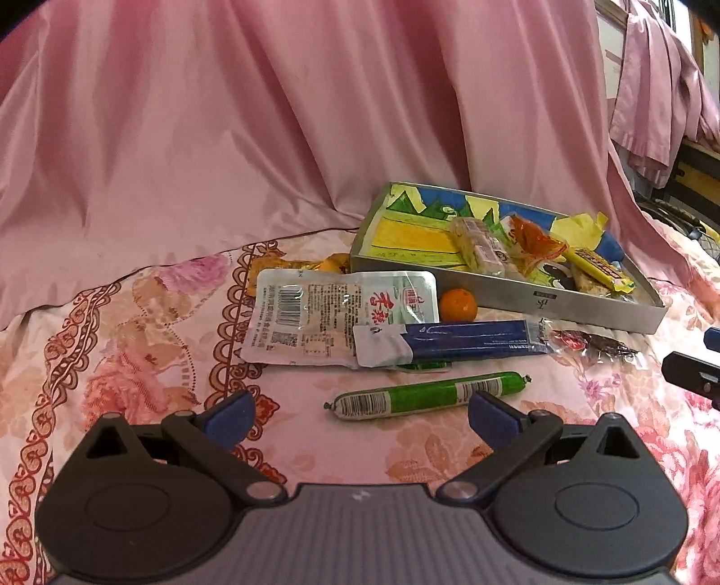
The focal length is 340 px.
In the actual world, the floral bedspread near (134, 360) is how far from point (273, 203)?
29.7 cm
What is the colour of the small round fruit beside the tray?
Orange
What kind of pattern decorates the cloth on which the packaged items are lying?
A floral pattern
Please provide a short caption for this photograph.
A two-fingered gripper faces assorted packaged snacks and a tray in front of a draped curtain.
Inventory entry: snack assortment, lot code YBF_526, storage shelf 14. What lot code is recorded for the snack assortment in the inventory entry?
YBF_526
